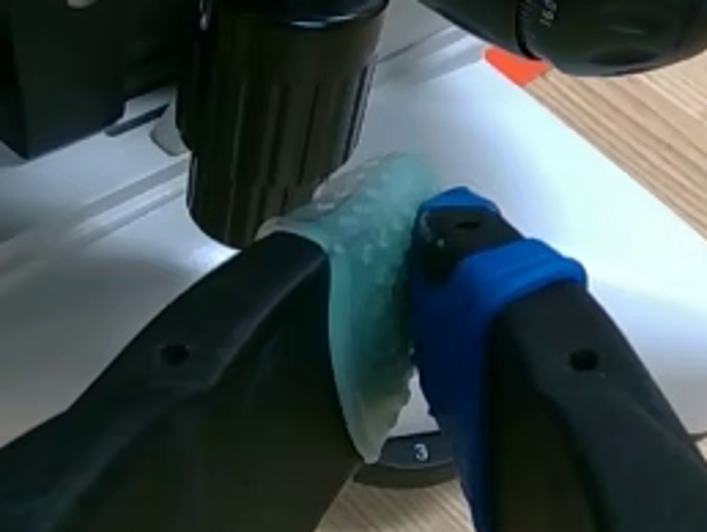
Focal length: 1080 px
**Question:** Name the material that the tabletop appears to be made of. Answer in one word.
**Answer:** Wood

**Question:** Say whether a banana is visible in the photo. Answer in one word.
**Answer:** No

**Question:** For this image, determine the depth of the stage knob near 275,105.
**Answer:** 14.8 centimeters

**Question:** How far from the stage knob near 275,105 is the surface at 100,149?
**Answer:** 6.5 centimeters

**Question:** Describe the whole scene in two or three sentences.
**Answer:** A gripper with two dark fingers, one tipped with a translucent teal pad and the other wrapped in blue, reaches toward a ridged black knob or cylinder. Other black parts and a smooth white surface are around it, with light wood grain showing at the edges.

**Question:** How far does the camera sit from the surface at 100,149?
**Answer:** 20.3 centimeters

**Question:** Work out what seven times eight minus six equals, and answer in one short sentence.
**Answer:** Seven times eight minus six equals fifty.

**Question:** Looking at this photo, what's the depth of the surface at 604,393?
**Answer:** 8.4 centimeters

